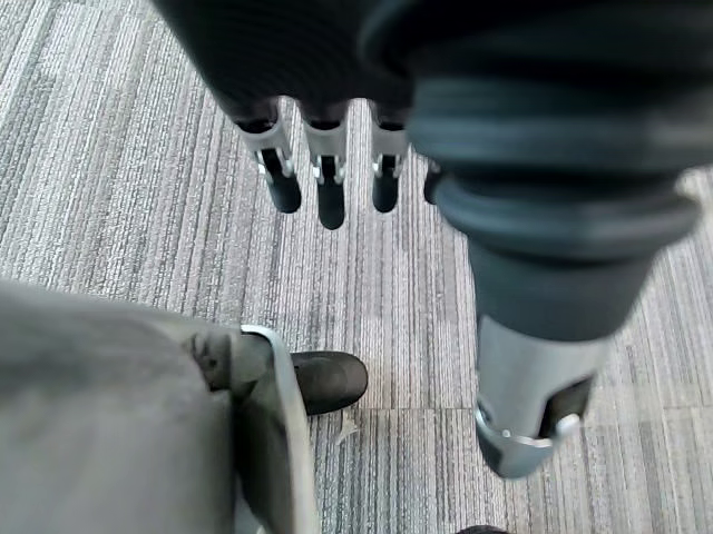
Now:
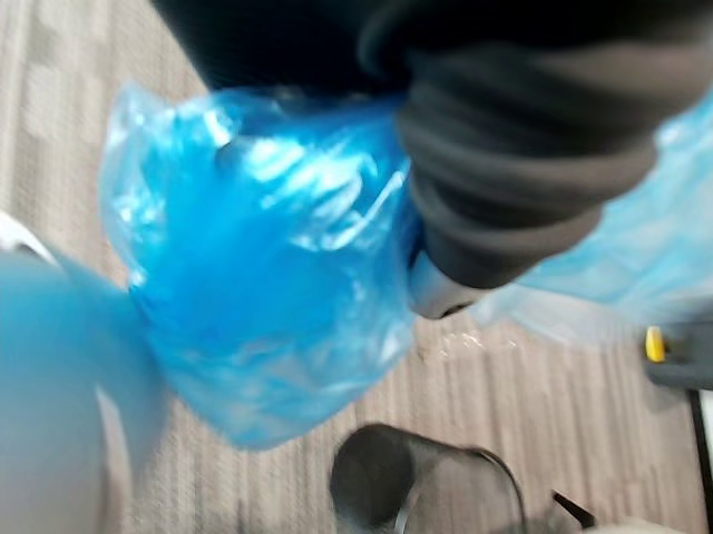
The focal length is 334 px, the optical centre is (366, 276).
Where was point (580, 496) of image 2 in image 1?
out of view
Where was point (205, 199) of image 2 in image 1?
out of view
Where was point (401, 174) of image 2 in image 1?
out of view
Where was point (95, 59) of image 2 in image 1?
out of view
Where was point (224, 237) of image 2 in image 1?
out of view
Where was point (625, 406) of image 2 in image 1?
out of view
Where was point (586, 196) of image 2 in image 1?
on the gripper
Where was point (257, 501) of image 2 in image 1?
out of view
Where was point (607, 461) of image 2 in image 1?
out of view
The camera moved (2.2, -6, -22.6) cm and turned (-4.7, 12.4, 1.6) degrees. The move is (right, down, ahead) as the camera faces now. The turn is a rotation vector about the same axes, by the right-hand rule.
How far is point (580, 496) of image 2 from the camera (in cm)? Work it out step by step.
Match in image 1: out of view, so can't triangulate
Depth by eye ≈ 93.9 cm
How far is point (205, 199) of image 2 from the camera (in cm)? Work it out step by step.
Match in image 1: out of view, so can't triangulate
Depth by eye ≈ 7.3 cm
